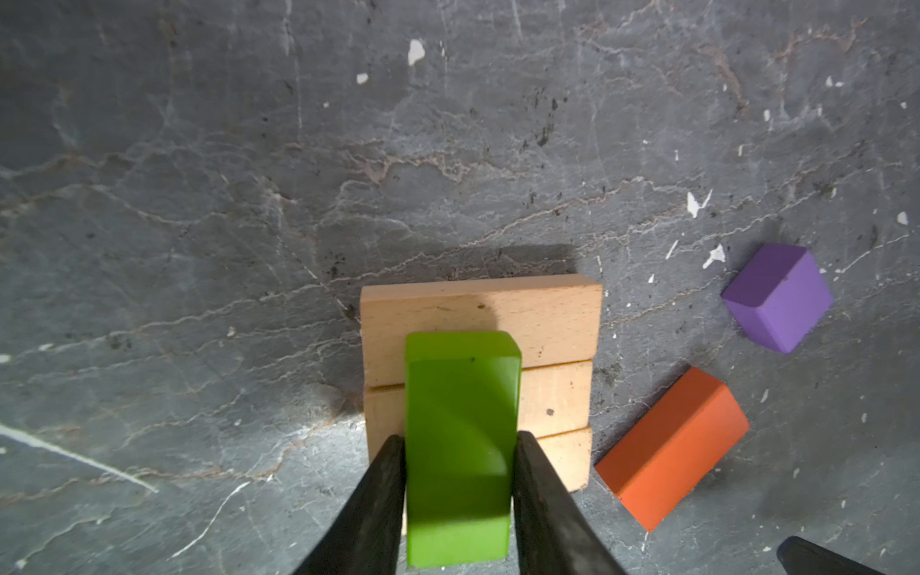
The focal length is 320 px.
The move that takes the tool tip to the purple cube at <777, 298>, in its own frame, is 122 mm right, 24 mm up and 42 mm forward.
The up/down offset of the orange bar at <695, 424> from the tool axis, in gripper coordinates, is 20 mm down.
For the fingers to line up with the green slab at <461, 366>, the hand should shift 1 mm right.
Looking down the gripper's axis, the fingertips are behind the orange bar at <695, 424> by 26 mm.
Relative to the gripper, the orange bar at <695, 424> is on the right.
